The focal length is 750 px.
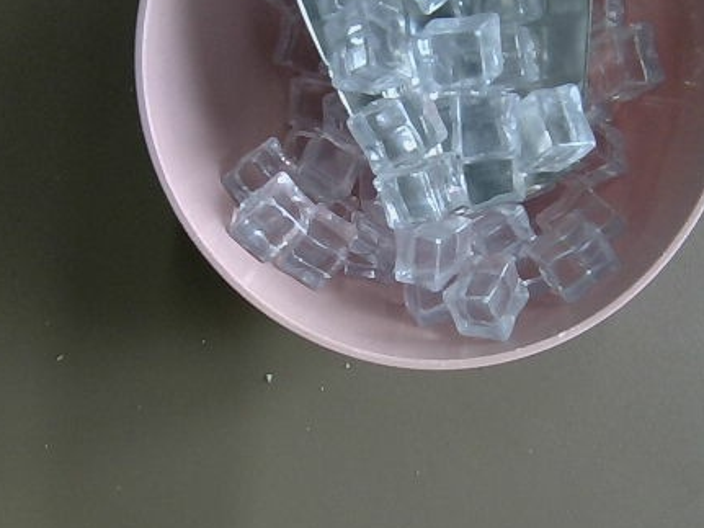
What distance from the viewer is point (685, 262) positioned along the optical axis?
355 millimetres

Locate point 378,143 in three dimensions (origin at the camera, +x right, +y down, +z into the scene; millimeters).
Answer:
(9, -43, 270)

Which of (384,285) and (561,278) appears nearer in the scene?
(561,278)

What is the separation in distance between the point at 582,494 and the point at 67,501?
0.827ft

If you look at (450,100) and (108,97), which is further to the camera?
(108,97)

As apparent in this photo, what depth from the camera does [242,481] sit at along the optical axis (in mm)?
365

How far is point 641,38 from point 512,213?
0.086 m

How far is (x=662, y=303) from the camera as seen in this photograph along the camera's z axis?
0.356 metres

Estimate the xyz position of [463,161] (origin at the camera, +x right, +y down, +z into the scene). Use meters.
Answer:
(0.039, -0.036, 0.269)

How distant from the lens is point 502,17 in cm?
26.3

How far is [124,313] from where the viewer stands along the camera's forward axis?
362 millimetres

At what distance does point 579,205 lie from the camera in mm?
288

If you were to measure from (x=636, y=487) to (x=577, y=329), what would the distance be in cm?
14.8

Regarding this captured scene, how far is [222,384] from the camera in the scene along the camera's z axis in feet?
1.191

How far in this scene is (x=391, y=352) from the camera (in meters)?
0.264

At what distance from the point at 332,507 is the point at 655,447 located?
0.527 ft

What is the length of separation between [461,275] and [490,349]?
0.031m

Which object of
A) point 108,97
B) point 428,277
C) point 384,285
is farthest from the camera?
point 108,97

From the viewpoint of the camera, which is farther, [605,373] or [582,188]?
[605,373]

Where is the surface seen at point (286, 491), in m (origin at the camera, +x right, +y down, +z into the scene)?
(-0.032, 0.111, 0.365)

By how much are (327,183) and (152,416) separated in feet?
0.492

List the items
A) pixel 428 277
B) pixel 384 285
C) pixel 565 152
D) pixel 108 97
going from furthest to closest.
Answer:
pixel 108 97
pixel 384 285
pixel 428 277
pixel 565 152

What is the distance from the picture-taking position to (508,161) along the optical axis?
27.4 centimetres
